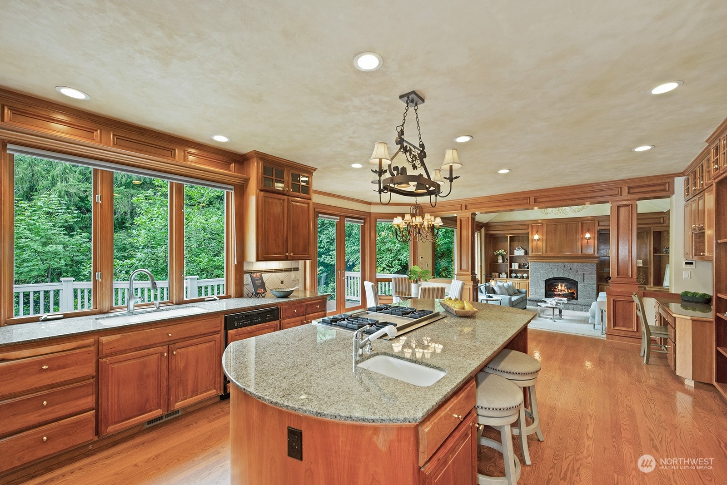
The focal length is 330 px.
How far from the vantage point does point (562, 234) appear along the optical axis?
928 centimetres

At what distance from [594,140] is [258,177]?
11.9 feet

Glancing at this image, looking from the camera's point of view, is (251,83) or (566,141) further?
(566,141)

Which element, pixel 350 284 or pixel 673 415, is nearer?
pixel 673 415

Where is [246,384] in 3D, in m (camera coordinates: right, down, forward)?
(-0.50, 0.60, 1.38)

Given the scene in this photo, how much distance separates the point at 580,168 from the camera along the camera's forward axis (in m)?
4.43

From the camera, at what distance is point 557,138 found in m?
3.30

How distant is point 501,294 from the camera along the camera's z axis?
8.37m

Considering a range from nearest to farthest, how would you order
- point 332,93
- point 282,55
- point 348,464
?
1. point 348,464
2. point 282,55
3. point 332,93

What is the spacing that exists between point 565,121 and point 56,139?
4182mm

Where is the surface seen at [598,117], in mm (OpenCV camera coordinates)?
(2015, -1073, 2787)

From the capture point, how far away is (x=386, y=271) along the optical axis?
802 cm

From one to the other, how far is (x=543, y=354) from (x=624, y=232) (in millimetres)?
2409

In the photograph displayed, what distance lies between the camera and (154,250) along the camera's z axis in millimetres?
3293

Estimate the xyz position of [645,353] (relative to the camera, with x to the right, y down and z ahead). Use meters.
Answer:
(3.71, 1.47, 4.28)

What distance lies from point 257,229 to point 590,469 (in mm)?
3602

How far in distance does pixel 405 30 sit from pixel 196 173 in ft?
8.74

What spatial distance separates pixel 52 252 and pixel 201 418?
188 cm

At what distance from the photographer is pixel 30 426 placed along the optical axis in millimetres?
2107

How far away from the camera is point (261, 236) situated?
3.81 metres

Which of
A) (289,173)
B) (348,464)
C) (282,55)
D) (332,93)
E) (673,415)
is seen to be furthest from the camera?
(289,173)

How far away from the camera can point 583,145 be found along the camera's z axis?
3520 millimetres

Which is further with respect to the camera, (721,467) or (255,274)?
(255,274)
